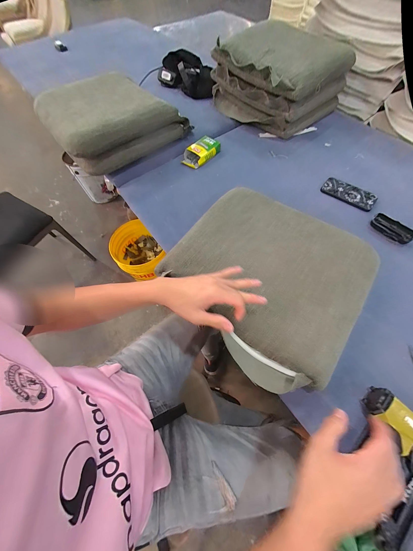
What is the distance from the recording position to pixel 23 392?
0.678 ft

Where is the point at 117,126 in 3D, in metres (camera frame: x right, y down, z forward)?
(-0.260, -0.437, 0.573)

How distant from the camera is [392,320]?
45.1 centimetres

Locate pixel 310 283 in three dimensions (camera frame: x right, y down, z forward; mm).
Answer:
(229, 17, 428)

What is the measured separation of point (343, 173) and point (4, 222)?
155.8cm

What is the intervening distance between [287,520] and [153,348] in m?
0.385

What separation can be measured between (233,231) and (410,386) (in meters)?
0.488

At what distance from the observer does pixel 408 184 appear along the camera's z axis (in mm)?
645

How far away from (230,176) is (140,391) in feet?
2.214

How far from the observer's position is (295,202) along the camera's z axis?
0.617 meters

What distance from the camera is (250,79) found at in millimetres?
675

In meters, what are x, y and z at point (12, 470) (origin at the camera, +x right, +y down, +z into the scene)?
(-0.161, 0.162, 0.162)

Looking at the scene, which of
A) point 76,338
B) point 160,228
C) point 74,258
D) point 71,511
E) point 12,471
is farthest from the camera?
point 74,258

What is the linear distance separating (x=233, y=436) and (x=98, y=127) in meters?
0.890

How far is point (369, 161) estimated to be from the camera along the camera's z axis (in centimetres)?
70.3

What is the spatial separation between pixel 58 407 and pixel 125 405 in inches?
6.41

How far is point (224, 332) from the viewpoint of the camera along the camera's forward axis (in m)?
0.402

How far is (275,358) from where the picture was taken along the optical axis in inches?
15.34

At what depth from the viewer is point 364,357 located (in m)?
0.417

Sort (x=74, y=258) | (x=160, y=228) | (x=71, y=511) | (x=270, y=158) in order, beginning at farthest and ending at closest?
(x=74, y=258)
(x=270, y=158)
(x=160, y=228)
(x=71, y=511)

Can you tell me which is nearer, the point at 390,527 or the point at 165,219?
the point at 390,527

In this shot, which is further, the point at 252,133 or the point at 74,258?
the point at 74,258
